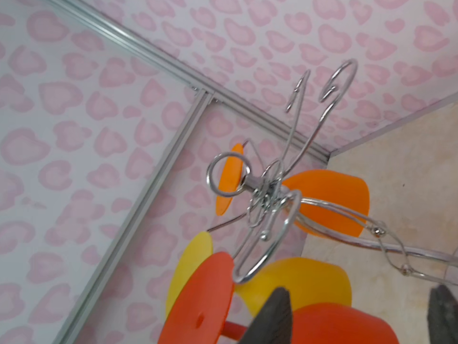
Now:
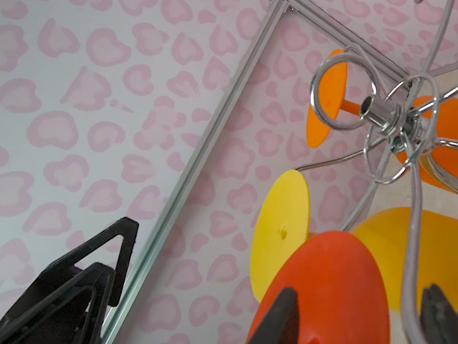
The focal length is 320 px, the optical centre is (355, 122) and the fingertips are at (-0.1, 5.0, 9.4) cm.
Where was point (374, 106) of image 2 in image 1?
[248, 180]
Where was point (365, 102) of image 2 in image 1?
[243, 178]
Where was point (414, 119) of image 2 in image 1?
[274, 185]
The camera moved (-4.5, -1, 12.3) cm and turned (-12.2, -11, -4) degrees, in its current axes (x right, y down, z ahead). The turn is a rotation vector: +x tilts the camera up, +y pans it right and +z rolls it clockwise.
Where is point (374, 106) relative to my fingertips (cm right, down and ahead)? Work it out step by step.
In image 1: (248, 180)
Lens distortion: small
Without the rotation = (248, 180) rotated by (12.2, 11, 4) degrees = (313, 105)
Shift in x = 313 - 374 = -61 px
Pixels from centre = 313 - 355 = -42 px
Depth = (focal length * move right - pixels from centre * move ahead) / shift = (320 * (-4.5) - (-42) * 12.3) / (-61) = (-1440 - (-516.6)) / (-61) = -923.4 / (-61) = 15.1 cm
Right of the camera = (x - centre x) * depth / focal length = (374 - 355) * 15.1 / 320 = 0.9 cm
Down from the camera = (y - centre y) * depth / focal length = (106 - 122) * 15.1 / 320 = -0.8 cm
From the fingertips = (right, down, depth) - fingertips = (0.9, -0.8, 15.1) - (-0.1, 5.0, 9.4) = (1.0, -5.8, 5.7) cm
Would the fingertips close on that exact spot? no
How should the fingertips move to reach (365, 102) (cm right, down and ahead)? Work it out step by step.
In image 1: (243, 178)
Lens distortion: small
Without the rotation = (243, 178) rotated by (12.2, 11, 4) degrees = (308, 103)
Shift in x = 308 - 365 = -57 px
Pixels from centre = 308 - 355 = -47 px
Depth = (focal length * move right - pixels from centre * move ahead) / shift = (320 * (-4.5) - (-47) * 12.3) / (-57) = (-1440 - (-578.1)) / (-57) = -861.9 / (-57) = 15.1 cm
Right of the camera = (x - centre x) * depth / focal length = (365 - 355) * 15.1 / 320 = 0.5 cm
Down from the camera = (y - centre y) * depth / focal length = (102 - 122) * 15.1 / 320 = -0.9 cm
From the fingertips = (right, down, depth) - fingertips = (0.5, -0.9, 15.1) - (-0.1, 5.0, 9.4) = (0.6, -5.9, 5.7) cm
Would the fingertips close on that exact spot? no
